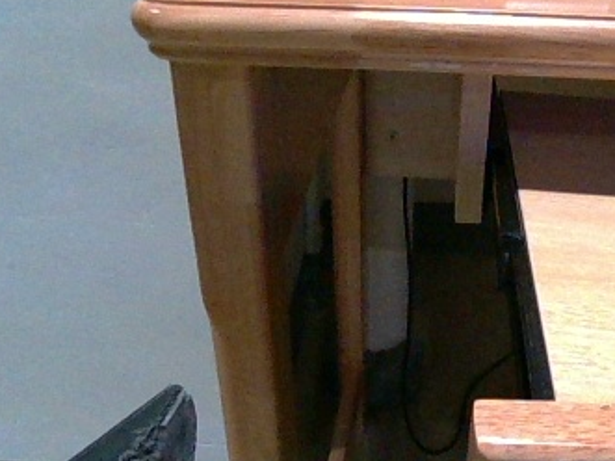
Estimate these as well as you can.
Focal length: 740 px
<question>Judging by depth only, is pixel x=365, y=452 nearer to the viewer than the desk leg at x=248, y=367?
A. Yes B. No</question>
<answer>B</answer>
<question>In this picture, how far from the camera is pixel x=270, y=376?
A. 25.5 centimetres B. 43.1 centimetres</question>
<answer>B</answer>
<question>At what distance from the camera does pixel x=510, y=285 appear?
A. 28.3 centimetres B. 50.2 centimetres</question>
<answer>A</answer>
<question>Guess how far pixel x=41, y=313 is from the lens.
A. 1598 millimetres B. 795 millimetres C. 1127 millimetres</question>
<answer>B</answer>
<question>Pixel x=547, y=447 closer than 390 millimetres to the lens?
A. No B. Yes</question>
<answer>B</answer>
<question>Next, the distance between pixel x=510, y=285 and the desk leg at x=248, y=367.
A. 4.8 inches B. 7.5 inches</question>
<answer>B</answer>
